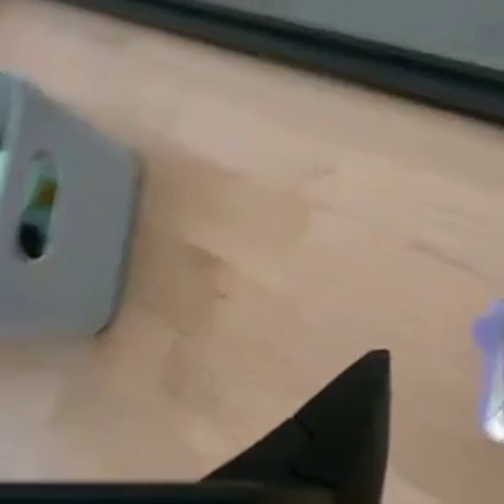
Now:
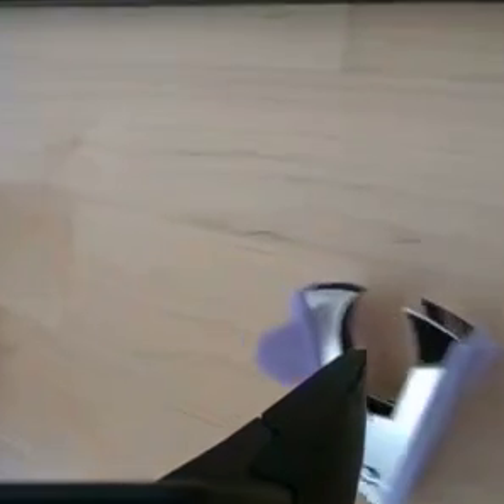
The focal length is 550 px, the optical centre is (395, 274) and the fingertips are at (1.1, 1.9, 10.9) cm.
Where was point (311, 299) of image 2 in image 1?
out of view
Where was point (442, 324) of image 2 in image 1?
out of view
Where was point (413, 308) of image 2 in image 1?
out of view
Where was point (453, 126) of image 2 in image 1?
out of view
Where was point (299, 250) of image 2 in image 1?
[485, 279]
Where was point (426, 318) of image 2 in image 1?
out of view
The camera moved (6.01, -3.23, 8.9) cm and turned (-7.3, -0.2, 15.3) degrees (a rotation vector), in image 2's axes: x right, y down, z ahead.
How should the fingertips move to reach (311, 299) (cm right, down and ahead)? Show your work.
In image 1: out of view, so can't triangulate
Depth by eye ≈ 12.2 cm
Right of the camera = (x − centre x) × depth / focal length = (311 − 395) × 12.2 / 550 = -1.9 cm
Down from the camera = (y − centre y) × depth / focal length = (299 − 274) × 12.2 / 550 = 0.6 cm
From the fingertips = (right, down, depth) − fingertips = (-1.9, 0.6, 12.2) − (1.1, 1.9, 10.9) = (-3.0, -1.3, 1.3) cm
Would closing now pinch that exact spot? no
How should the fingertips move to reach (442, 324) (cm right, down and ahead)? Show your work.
In image 1: out of view, so can't triangulate
Depth by eye ≈ 11.0 cm
Right of the camera = (x − centre x) × depth / focal length = (442 − 395) × 11.0 / 550 = 0.9 cm
Down from the camera = (y − centre y) × depth / focal length = (324 − 274) × 11.0 / 550 = 1.0 cm
From the fingertips = (right, down, depth) − fingertips = (0.9, 1.0, 11.0) − (1.1, 1.9, 10.9) = (-0.2, -0.9, 0.1) cm
Would closing now pinch that exact spot? yes
